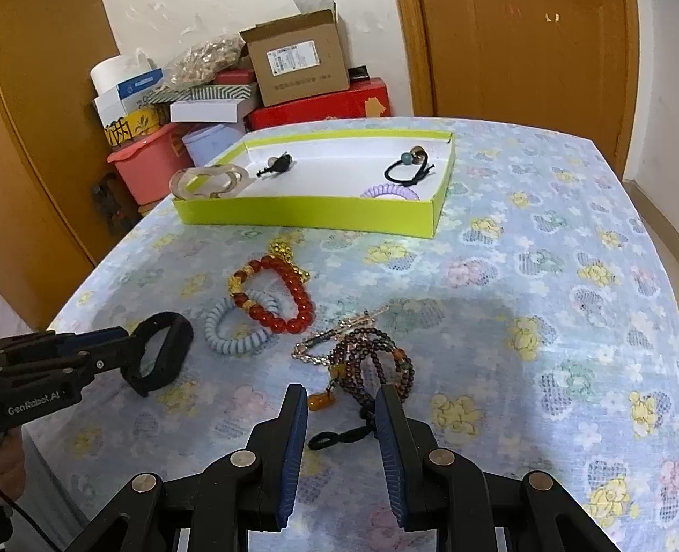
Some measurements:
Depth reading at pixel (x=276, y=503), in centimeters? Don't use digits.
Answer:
Six centimetres
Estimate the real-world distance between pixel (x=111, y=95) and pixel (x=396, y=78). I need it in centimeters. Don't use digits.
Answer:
Eighty-seven centimetres
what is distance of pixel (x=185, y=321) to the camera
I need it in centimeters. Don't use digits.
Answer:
Twenty-one centimetres
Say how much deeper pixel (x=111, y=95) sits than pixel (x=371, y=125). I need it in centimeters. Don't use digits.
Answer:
Twenty-three centimetres
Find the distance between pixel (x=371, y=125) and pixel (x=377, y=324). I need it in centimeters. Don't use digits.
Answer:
Thirty-seven centimetres
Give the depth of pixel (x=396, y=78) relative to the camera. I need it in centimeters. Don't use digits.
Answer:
Ninety-one centimetres
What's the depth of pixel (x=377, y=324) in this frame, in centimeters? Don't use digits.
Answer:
Nineteen centimetres
